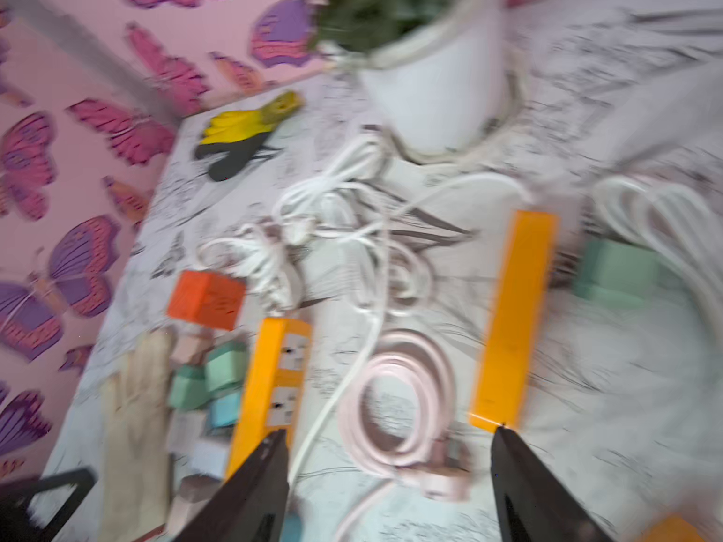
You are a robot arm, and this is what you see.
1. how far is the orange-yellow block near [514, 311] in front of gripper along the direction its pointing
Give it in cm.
Ignoring sideways offset, the orange-yellow block near [514, 311] is ahead of the fingertips along the approach axis by 13.1 cm.
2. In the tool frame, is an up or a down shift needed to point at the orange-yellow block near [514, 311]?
To aim directly at the orange-yellow block near [514, 311], the end effector must shift, in its own frame, down.
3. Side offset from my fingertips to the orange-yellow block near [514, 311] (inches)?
The side-to-side move that centers the gripper on the orange-yellow block near [514, 311] is 3.5 in to the right.
